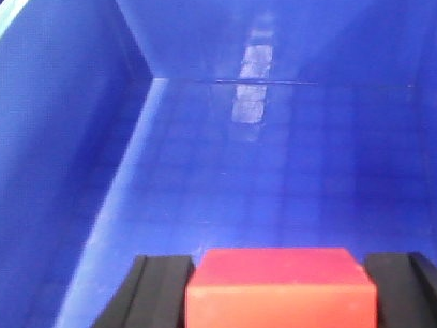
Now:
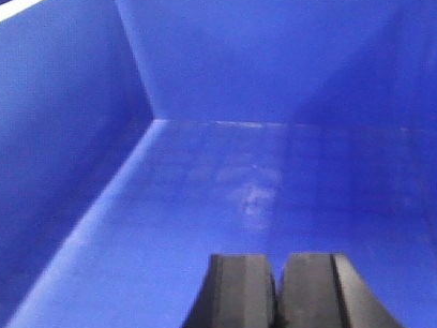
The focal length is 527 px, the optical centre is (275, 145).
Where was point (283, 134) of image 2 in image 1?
[286, 95]
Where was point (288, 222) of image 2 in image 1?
[296, 212]
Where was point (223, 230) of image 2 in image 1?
[234, 225]
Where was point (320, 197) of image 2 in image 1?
[326, 180]
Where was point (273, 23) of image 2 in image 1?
out of view
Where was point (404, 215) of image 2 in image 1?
[408, 201]
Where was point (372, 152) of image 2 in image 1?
[377, 119]
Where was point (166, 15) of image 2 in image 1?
out of view
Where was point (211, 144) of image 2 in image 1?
[214, 111]
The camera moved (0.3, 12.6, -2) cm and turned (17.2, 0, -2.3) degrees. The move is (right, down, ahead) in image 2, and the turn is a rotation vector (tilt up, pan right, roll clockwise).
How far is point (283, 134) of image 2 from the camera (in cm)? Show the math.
Same point in image 1: (286, 95)
Lens distortion: small
With the camera's turn undone = (286, 95) rotated by (-17.2, 0, 2.3) degrees = (285, 255)
Parallax in y = 255 - 134 = 121 px
Pixels from centre = 255 - 145 = 110 px
Depth = (focal length * move down - pixels from centre * move ahead) / parallax = (527 * 12.6 - 110 * (-2)) / 121 = (6640.2 - (-220)) / 121 = 6860.2 / 121 = 56.7 cm
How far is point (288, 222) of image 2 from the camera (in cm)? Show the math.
Same point in image 1: (296, 212)
Lens distortion: small
With the camera's turn undone = (296, 212) rotated by (-17.2, 0, 2.3) degrees = (292, 385)
Parallax in y = 385 - 222 = 163 px
Pixels from centre = 385 - 145 = 240 px
Depth = (focal length * move down - pixels from centre * move ahead) / parallax = (527 * 12.6 - 240 * (-2)) / 163 = (6640.2 - (-480)) / 163 = 7120.2 / 163 = 43.7 cm
